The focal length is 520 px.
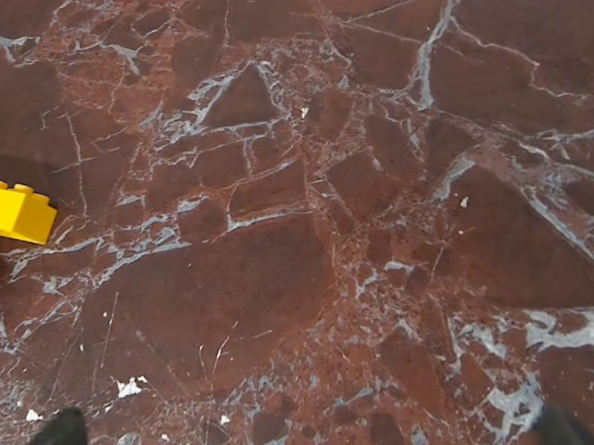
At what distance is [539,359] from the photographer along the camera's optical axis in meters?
0.263

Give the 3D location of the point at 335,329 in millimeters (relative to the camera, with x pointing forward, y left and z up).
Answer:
(278, -20, -49)

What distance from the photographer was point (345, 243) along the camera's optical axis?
0.287m

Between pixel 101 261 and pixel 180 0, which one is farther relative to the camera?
pixel 180 0

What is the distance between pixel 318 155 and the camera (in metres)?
0.300

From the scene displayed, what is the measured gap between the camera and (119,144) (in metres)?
0.317

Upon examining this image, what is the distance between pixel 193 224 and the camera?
0.300 m

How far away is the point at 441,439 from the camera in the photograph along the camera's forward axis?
0.857 ft

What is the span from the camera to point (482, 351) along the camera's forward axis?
267mm

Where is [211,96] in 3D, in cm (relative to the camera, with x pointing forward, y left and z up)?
(31.7, 5.3, 7.3)

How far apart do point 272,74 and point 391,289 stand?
138 mm

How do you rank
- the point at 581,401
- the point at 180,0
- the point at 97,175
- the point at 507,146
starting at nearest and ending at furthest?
the point at 581,401 < the point at 507,146 < the point at 97,175 < the point at 180,0

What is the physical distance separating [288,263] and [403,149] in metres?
0.087

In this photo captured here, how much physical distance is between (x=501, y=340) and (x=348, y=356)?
75 millimetres

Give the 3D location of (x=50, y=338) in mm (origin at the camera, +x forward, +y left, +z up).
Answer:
(296, 131, -55)

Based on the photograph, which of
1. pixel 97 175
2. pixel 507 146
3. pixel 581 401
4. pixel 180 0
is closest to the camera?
pixel 581 401

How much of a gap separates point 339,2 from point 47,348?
0.823ft

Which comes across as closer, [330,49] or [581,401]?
[581,401]

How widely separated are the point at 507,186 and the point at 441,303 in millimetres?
70

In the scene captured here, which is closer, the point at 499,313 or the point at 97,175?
the point at 499,313

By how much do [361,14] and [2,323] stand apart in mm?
265

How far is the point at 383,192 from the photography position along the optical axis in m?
0.290

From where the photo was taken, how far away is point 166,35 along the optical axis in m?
0.331
